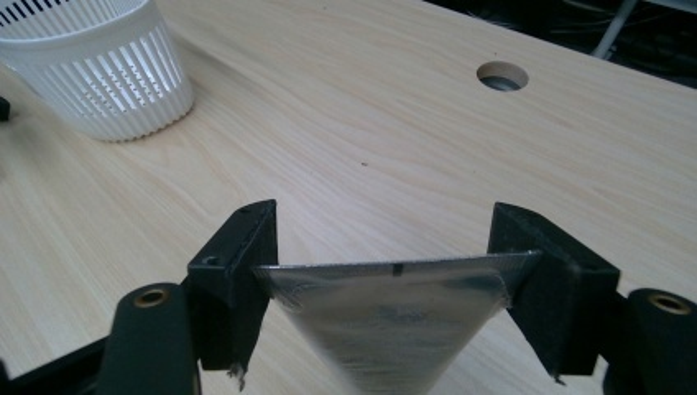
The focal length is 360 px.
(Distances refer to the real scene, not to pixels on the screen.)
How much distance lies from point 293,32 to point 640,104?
0.36m

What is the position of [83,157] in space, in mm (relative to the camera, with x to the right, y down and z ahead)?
(-237, -36, 317)

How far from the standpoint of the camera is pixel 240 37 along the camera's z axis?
425mm

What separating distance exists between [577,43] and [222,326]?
196.7 centimetres

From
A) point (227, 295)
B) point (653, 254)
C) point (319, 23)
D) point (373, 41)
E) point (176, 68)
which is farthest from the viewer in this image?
point (319, 23)

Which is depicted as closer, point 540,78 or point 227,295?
point 227,295

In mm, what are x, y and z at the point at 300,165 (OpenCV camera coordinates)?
(-40, -26, 297)

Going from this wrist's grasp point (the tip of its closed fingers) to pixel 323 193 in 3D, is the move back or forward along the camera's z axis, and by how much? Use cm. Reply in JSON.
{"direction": "forward", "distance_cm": 16.7}

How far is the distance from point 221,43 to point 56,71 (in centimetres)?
19.6

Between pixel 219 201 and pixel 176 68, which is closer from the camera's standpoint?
pixel 219 201

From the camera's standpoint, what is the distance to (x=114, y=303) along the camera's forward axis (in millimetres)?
233

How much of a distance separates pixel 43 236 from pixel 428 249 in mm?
286

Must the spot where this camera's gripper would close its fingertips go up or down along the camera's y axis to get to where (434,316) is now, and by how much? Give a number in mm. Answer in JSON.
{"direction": "down", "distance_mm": 19}

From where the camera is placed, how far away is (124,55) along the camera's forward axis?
0.881 ft

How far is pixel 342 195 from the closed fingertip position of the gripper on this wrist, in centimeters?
16.5

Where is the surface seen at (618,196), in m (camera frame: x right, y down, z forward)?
(0.201, 0.000, 0.264)

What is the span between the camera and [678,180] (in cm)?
27.0

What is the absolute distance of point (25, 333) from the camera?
0.23 m

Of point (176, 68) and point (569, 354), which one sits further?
point (176, 68)

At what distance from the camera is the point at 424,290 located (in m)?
0.07

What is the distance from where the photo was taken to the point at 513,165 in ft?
0.94

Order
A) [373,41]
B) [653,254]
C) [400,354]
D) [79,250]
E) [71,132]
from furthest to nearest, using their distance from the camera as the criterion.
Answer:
[373,41] > [71,132] > [79,250] > [653,254] > [400,354]

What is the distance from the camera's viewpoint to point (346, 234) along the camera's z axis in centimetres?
25.6

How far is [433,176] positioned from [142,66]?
248 millimetres

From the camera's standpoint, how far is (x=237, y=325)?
70 mm

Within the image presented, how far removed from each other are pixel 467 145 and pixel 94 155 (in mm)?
328

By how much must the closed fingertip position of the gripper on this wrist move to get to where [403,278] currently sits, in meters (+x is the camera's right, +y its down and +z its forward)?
(0.002, 0.009, -0.045)
